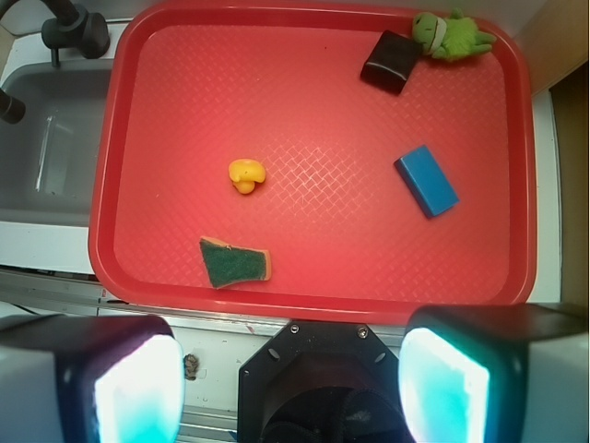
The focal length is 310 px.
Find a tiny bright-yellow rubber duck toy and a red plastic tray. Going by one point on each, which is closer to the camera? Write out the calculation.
Tiny bright-yellow rubber duck toy: pixel (246, 174), depth ~ 25.9 cm
Red plastic tray: pixel (313, 112), depth ~ 28.5 cm
Comparison: 25.9 < 28.5
Closer to the camera: tiny bright-yellow rubber duck toy
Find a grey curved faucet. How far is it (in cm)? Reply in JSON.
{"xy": [69, 29], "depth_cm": 26.1}
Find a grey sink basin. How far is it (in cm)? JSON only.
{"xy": [47, 156], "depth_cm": 29.2}
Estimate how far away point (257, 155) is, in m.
0.283
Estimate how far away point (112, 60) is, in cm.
29.5
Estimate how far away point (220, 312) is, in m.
0.255
